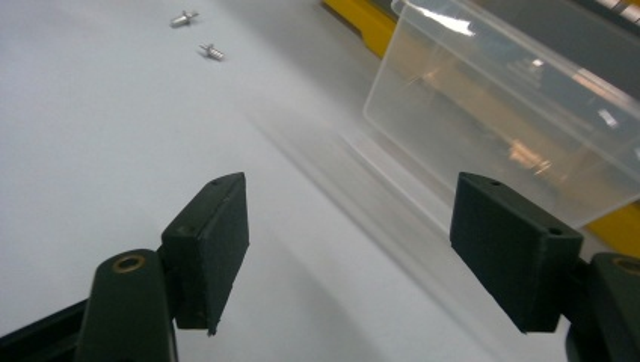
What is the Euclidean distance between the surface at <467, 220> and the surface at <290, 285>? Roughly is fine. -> Roughly 9 cm
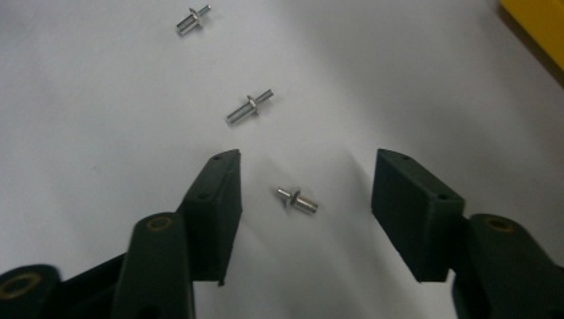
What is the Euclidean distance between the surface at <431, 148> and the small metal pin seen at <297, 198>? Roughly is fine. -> Roughly 6 cm
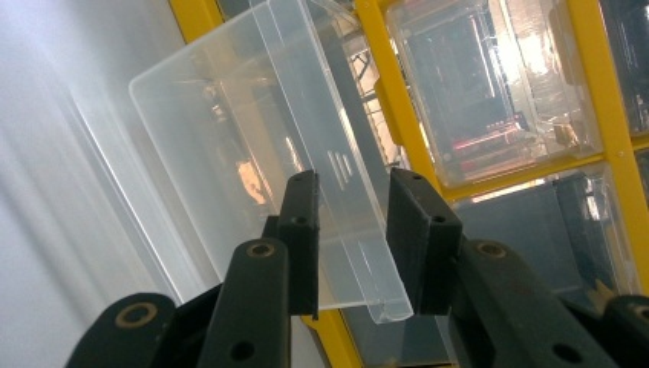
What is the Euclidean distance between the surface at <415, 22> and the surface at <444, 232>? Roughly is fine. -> Roughly 16 cm
